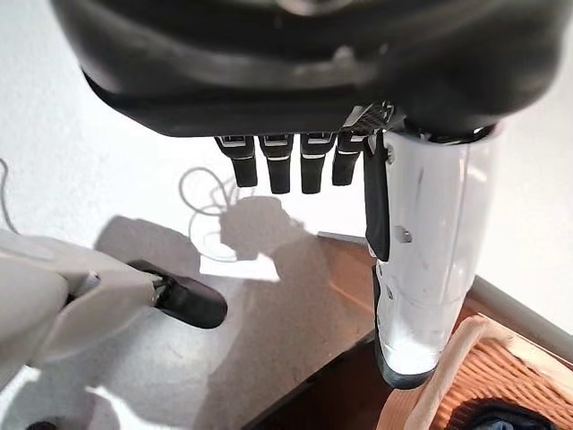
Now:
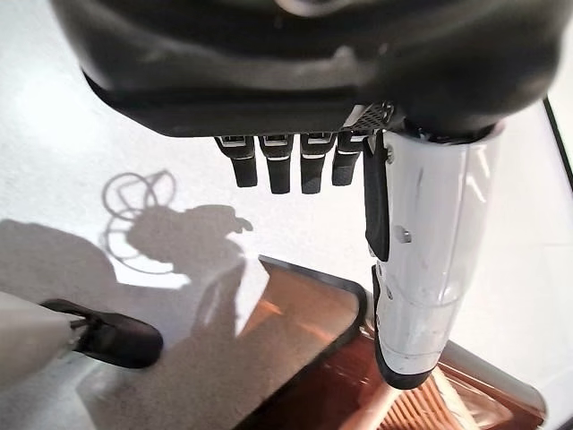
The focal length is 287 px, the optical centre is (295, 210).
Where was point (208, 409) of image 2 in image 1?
[268, 373]
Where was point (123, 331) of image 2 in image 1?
[192, 293]
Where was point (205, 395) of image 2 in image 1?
[265, 360]
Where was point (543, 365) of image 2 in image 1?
out of view
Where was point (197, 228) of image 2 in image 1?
[258, 201]
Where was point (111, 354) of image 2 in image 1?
[183, 313]
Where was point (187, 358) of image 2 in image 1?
[249, 323]
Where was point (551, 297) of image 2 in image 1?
out of view
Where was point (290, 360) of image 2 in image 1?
[348, 336]
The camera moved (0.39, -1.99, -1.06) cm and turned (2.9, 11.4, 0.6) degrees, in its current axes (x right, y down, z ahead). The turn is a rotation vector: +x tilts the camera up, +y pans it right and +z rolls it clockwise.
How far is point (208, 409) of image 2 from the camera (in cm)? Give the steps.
Match in image 1: (268, 373)
Lens distortion: small
Without the rotation = (268, 373) rotated by (-2.9, -11.4, -0.6) degrees = (209, 401)
Parallax in y = 401 − 409 = -8 px, too small to triangulate
Estimated depth ≈ 42.9 cm
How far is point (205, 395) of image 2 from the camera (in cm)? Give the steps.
Match in image 1: (265, 360)
Lens distortion: small
Without the rotation = (265, 360) rotated by (-2.9, -11.4, -0.6) degrees = (205, 387)
Parallax in y = 387 − 395 = -8 px, too small to triangulate
Estimated depth ≈ 43.2 cm
